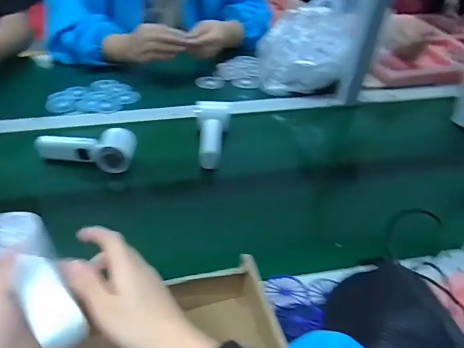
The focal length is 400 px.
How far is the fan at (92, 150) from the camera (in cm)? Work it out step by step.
Edge pixels: (35, 146), (137, 146)
Real size: about 17.5 cm
Size in the image = 137 - 35 = 102 px
Depth = focal length * real size / size in the image = 400 * 17.5 / 102 = 68.6 cm
